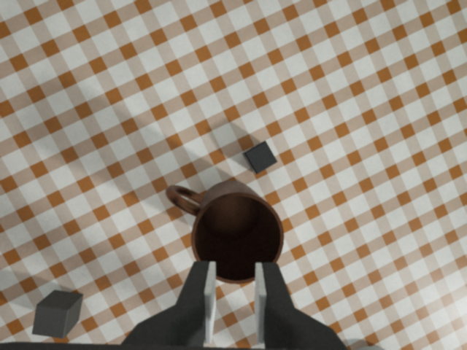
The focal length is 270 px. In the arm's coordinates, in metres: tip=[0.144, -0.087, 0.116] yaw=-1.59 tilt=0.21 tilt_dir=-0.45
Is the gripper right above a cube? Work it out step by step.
Cube: pixel (260, 157)
Spot straight below the gripper: (221, 199)
Error right in the image ≈ 0.042 m
Error up in the image ≈ 0.050 m
Image right, in the arm's axes = (cos(yaw), sin(yaw)) = (cos(-1.59), sin(-1.59)) = (-0.019, -1.000)
Image up, in the arm's axes = (-sin(yaw), cos(yaw)) = (1.000, -0.019)
Move = error right × image right + error up × image up = 0.042 × (-0.019, -1.000) + 0.050 × (1.000, -0.019) = (0.049, -0.043) m
Target = tip + move = (0.144, -0.087) + (0.049, -0.043) = (0.193, -0.130) m
Distance to move = √(0.049² + (-0.043)²) = 0.065 m
Lined up (within 0.02 m)? 0.065 ≥ 0.02, so no
